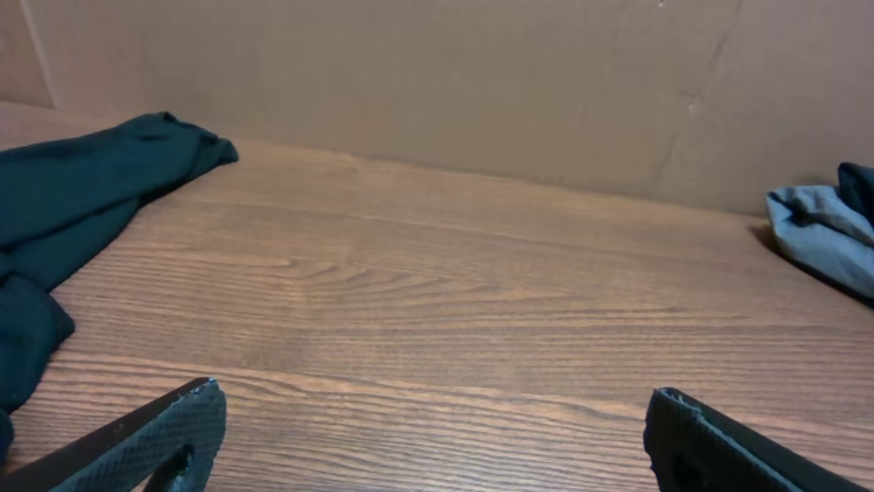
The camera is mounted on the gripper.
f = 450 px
The gripper's remaining advance to be level with the black garment at pixel (77,182) is twenty-nine centimetres.
The sideways correction needed to align the end effector with the black garment at pixel (77,182) is thirty-one centimetres left.
